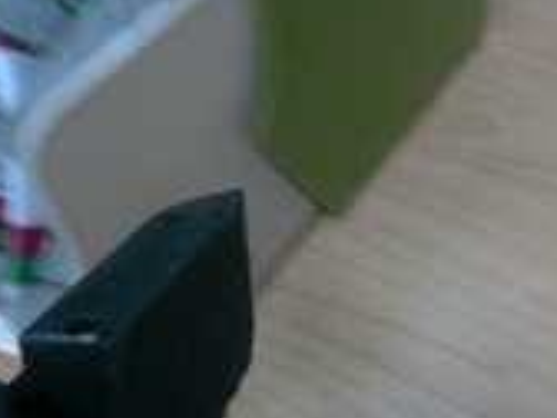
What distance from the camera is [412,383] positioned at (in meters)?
0.215

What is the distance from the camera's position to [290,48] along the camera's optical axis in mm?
189

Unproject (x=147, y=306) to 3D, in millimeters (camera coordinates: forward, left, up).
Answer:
(73, 12, -9)

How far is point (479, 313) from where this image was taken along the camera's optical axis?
0.226 meters

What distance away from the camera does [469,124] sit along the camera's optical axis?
28.0 centimetres

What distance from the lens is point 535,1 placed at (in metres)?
0.327

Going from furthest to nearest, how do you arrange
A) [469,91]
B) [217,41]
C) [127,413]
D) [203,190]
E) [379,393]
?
[469,91] > [379,393] > [203,190] > [217,41] > [127,413]

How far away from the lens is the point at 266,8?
0.175 m

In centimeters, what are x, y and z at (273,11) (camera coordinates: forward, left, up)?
(17.7, 0.0, 4.7)

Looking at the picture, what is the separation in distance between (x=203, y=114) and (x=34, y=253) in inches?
1.96

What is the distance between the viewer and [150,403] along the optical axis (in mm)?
74

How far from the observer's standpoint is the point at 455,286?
0.234 metres

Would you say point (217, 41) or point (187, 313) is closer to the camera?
point (187, 313)

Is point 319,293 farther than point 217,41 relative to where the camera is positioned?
Yes

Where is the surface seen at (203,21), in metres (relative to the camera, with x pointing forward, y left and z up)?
(0.162, 0.015, 0.040)

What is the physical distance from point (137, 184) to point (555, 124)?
0.580 ft

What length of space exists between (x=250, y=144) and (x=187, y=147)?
0.026 m

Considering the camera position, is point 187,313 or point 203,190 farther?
point 203,190

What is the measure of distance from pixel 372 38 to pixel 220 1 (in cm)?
7.2

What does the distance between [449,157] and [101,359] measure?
8.68 inches

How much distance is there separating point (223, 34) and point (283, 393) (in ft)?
0.356

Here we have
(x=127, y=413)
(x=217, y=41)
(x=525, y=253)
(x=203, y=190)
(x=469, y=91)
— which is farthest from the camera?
(x=469, y=91)

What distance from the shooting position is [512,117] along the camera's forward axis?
0.280m
